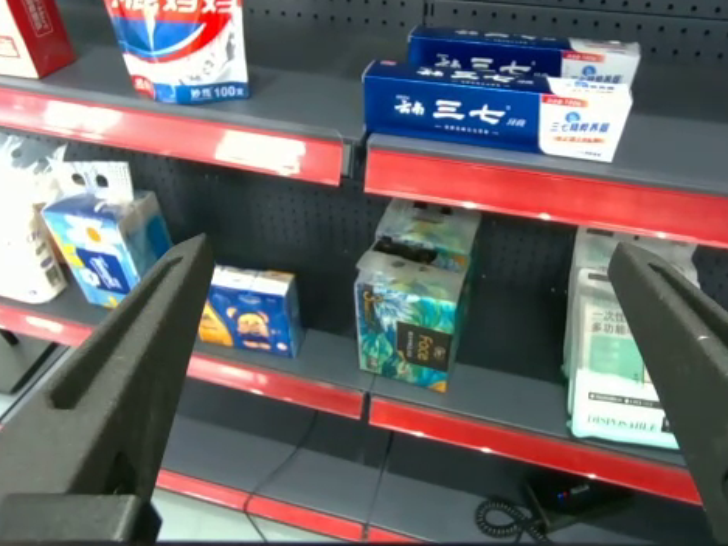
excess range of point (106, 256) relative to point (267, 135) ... 0.28 meters
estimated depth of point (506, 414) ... 0.71 meters
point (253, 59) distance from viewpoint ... 0.62 meters
